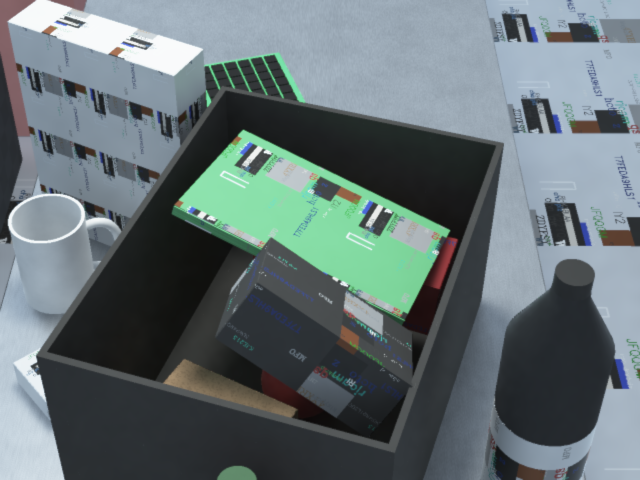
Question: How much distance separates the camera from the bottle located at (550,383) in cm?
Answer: 90.1 cm

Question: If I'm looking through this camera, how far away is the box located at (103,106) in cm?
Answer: 120.7 cm

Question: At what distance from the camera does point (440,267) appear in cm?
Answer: 111.6 cm

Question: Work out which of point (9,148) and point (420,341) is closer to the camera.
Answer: point (420,341)

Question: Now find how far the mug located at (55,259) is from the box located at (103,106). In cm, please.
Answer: 16.8 cm

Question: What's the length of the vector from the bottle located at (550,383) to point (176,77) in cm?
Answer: 47.9 cm

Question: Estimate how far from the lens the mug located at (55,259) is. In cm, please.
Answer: 121.9 cm

